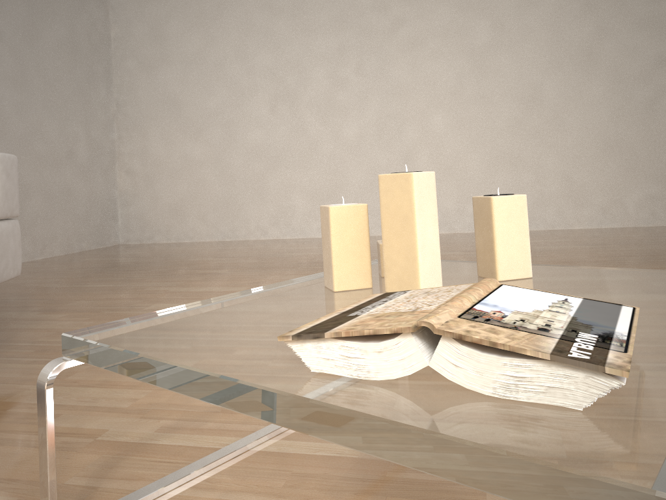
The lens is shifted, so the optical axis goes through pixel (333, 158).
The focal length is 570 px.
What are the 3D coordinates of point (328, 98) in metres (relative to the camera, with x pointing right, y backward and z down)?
(-0.03, -4.66, -0.49)

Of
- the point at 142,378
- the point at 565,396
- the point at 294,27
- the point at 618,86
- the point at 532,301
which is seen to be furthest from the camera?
the point at 294,27

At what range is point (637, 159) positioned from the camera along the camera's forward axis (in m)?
4.06

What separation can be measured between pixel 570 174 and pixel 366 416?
13.5 ft

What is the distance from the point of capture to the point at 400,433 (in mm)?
400

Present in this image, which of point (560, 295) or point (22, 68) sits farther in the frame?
point (22, 68)

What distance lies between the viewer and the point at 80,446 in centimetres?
97

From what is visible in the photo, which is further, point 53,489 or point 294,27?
point 294,27

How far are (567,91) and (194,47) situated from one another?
309cm

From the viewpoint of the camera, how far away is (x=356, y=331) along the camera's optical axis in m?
0.49

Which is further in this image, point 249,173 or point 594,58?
point 249,173

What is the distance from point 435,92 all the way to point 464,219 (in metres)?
1.00

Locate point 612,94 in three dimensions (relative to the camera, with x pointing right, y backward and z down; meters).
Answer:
(2.02, -4.11, -0.47)

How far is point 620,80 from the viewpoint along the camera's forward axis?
4.10m

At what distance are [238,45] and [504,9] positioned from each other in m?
2.19

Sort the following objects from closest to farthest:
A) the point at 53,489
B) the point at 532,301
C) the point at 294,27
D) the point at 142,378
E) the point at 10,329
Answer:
1. the point at 532,301
2. the point at 142,378
3. the point at 53,489
4. the point at 10,329
5. the point at 294,27

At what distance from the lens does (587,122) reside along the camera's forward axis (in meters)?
4.15

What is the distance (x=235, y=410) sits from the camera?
1.69ft

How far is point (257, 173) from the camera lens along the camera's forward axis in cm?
481

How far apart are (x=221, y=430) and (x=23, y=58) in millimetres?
3995

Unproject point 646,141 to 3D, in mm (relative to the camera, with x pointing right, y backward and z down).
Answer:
(2227, -4042, -122)

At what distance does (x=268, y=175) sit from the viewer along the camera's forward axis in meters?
4.78

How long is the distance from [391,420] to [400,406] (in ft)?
0.09
